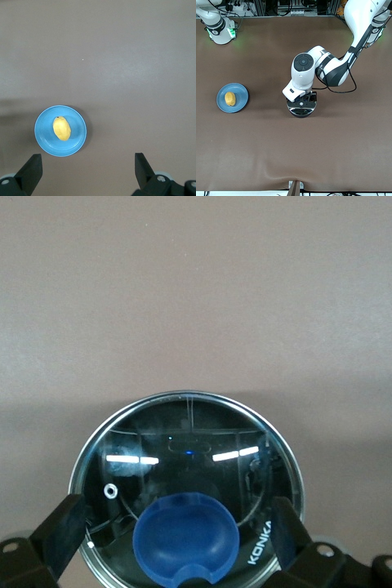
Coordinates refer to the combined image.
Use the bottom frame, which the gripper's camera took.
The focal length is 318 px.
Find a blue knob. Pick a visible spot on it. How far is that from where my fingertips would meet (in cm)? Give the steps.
Where the fingertips would meet: pixel (178, 515), depth: about 16.4 cm
Blue knob: pixel (186, 536), depth: about 18.0 cm
Forward = object depth - fingertip depth = 18.0 - 16.4 = 1.6 cm
Right of the fingertips: about 0.3 cm
Down from the fingertips: about 1.8 cm
Straight-line distance = sqrt(forward^2 + right^2 + down^2) = sqrt(1.6^2 + 0.3^2 + 1.8^2) = 2.4 cm
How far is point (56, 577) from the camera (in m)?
0.128
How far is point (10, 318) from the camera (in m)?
0.306
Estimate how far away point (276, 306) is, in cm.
30.1
